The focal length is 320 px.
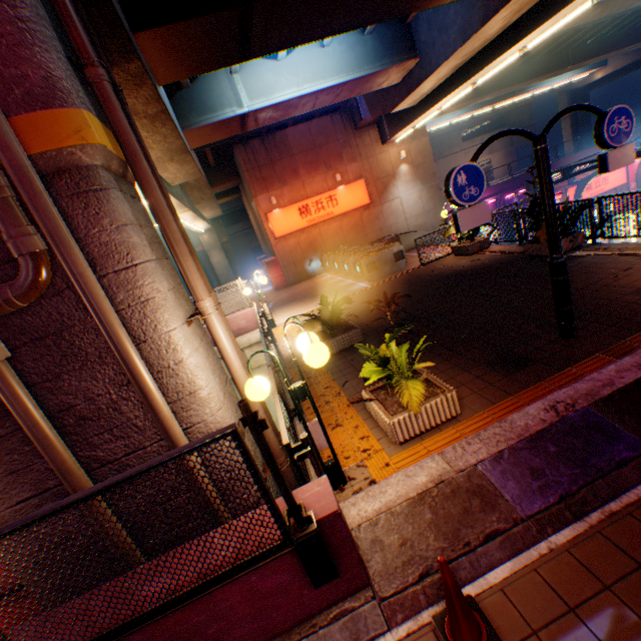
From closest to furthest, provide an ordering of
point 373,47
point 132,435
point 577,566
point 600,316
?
point 577,566 < point 132,435 < point 600,316 < point 373,47

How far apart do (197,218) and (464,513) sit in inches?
909

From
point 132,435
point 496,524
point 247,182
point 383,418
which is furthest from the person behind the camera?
point 247,182

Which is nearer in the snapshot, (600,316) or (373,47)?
(600,316)

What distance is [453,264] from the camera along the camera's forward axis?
39.8 feet

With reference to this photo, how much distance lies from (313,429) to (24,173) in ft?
12.3

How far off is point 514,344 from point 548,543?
3.57m

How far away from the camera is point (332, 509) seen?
9.30 feet

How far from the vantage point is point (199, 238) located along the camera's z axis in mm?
31797

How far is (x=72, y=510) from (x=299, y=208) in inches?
740

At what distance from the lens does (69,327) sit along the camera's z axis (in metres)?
3.37

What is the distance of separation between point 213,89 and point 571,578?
48.2 ft

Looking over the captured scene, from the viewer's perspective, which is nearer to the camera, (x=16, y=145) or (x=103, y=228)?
(x=16, y=145)

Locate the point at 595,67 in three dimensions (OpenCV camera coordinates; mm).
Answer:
(28013, -25768, 32656)

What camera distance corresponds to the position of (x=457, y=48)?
428 inches

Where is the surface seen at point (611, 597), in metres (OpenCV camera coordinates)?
(2.23, 2.12, 2.45)

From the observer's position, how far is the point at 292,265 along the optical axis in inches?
822

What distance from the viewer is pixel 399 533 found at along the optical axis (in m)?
3.31

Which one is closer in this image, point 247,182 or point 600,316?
point 600,316

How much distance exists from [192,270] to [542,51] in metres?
34.0

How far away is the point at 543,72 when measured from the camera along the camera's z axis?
25.8 metres

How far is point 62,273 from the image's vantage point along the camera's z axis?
325 cm

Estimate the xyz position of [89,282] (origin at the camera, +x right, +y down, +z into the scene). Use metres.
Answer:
(-2.19, -0.36, 3.04)
